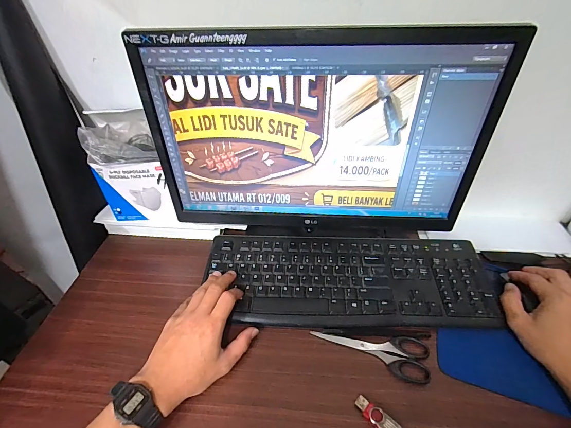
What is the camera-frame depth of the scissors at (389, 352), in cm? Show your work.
Opposite edges: (312, 331), (420, 384)
True span parallel to the image plane ≈ 15.9 cm
Span in pixels = √((420 - 312)² + (384 - 331)²) = 120 px
Focal length ≈ 290 px
Depth = focal length × true span / span in pixels = 290 × 15.9 / 120 = 38.4 cm
